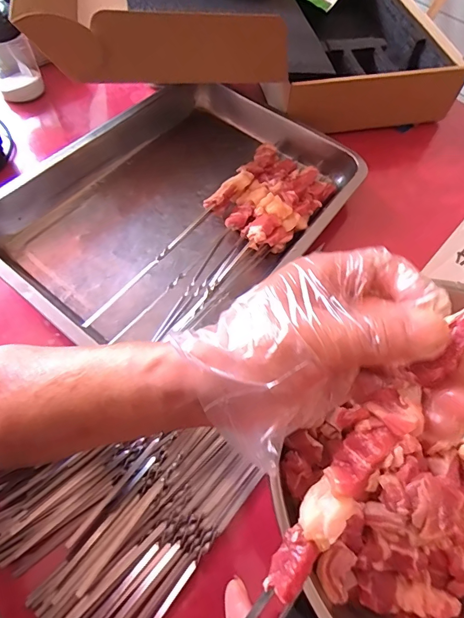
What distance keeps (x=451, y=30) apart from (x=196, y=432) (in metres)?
1.394

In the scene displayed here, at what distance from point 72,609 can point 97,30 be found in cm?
48.6

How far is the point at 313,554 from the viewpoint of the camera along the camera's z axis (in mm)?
206

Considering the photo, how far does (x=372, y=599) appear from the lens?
27.8 centimetres

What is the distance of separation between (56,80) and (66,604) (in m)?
0.594

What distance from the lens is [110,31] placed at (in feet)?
1.144

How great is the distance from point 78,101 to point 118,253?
27.6 centimetres

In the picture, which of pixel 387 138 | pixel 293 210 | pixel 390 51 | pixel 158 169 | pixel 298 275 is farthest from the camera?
pixel 390 51

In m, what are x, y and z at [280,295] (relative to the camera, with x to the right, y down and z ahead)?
(0.026, -0.008, 0.207)

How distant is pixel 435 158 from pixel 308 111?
0.634 feet

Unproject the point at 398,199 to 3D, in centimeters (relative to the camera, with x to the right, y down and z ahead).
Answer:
(21.4, -14.3, 49.6)

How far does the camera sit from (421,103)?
1.741 feet

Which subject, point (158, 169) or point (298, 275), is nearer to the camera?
point (298, 275)

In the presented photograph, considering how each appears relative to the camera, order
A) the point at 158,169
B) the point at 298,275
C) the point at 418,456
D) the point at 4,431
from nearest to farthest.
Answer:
1. the point at 298,275
2. the point at 4,431
3. the point at 418,456
4. the point at 158,169

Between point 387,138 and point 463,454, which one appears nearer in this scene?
point 463,454

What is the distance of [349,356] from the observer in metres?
0.190

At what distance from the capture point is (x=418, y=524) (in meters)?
0.271

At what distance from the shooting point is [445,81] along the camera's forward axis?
50.7 cm

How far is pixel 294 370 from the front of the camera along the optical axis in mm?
189

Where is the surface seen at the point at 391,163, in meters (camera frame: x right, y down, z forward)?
(0.221, -0.204, 0.530)

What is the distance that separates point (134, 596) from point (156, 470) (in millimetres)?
84

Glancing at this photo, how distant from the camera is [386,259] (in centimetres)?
22.4
